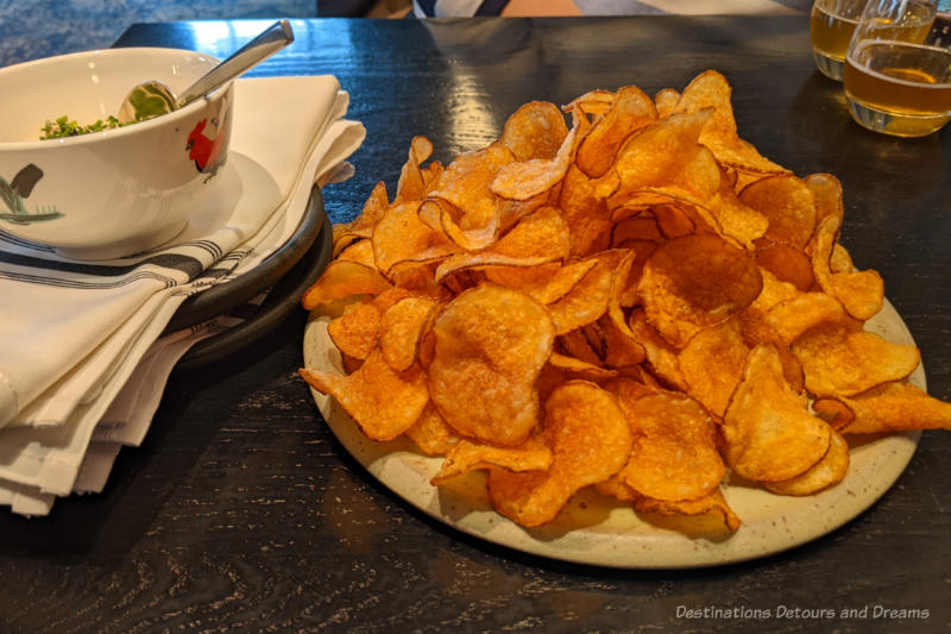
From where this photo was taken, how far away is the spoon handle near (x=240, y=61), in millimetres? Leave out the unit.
478
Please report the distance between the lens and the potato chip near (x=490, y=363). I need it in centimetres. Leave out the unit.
39.8
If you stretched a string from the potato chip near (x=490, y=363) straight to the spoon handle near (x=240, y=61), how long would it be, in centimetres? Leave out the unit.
20.4
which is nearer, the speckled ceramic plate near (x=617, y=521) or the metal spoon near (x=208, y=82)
speckled ceramic plate
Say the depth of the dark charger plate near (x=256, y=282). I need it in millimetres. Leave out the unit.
450
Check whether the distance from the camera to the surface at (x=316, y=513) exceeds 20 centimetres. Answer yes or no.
Yes.
